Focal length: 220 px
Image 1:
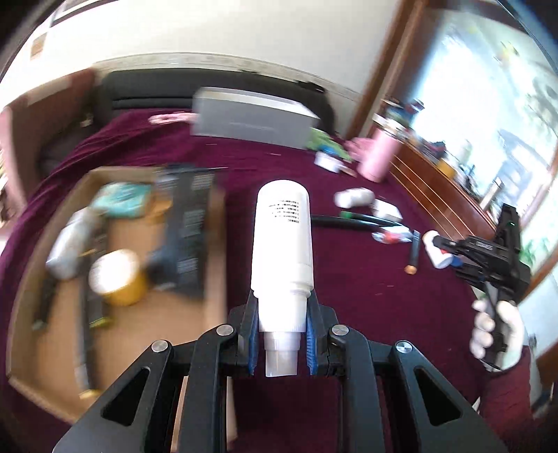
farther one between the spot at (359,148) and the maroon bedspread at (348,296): spot at (359,148)
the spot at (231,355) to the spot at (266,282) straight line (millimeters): 40
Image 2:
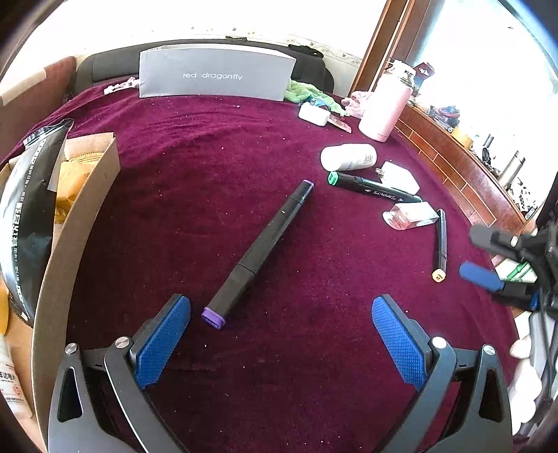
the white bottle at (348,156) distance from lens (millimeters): 225
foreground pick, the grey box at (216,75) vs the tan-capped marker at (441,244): tan-capped marker
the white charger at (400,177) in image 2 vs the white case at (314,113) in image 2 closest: white charger
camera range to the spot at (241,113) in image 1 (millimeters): 419
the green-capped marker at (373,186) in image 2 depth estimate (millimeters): 222
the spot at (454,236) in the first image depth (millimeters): 790
